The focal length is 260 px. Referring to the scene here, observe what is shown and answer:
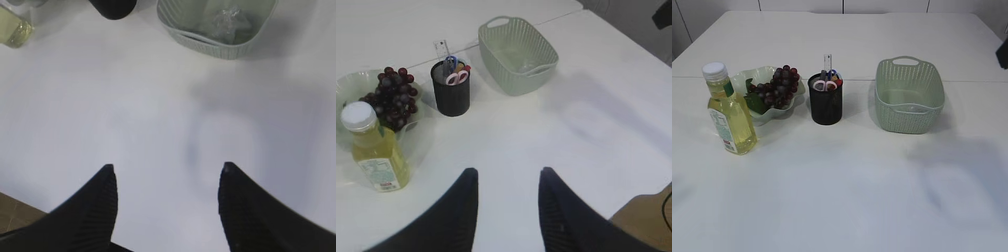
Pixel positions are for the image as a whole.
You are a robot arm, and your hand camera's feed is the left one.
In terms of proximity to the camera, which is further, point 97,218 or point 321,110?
point 321,110

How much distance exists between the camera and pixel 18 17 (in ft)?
1.592

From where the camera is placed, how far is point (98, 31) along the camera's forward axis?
0.481 m

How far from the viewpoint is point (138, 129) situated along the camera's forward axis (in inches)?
17.07

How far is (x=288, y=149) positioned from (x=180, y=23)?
264mm

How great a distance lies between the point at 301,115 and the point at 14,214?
50.6 cm

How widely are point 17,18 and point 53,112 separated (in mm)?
184

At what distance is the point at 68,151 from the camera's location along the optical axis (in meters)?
0.456

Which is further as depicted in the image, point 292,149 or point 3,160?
point 3,160

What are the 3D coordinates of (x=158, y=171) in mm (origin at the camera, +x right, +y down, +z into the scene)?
(-17, 88, 415)

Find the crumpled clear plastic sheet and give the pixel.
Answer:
(226, 18)

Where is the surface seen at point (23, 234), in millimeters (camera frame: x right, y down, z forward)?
(-38, 31, 68)

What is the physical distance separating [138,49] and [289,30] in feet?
0.812

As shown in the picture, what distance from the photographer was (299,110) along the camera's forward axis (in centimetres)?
38.4

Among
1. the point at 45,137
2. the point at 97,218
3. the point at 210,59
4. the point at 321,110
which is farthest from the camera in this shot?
the point at 45,137

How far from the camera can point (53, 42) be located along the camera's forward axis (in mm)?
499

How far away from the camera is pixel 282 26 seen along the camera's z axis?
0.408 meters

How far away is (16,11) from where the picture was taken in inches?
20.68
